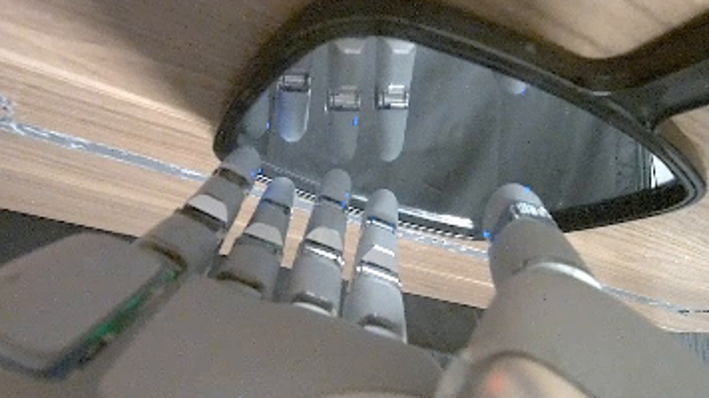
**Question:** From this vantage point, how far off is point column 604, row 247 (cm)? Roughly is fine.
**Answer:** Estimated at 30 centimetres.

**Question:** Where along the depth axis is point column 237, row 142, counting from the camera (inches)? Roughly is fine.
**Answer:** It's 6 inches away.

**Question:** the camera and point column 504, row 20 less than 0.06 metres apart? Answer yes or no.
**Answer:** no

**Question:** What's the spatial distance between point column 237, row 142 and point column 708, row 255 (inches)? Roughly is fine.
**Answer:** Close to 12 inches.

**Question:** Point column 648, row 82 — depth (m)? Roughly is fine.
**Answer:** It's roughly 0.12 metres from the lens.

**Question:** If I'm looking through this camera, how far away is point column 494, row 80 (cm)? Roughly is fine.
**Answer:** Approximately 12 centimetres.

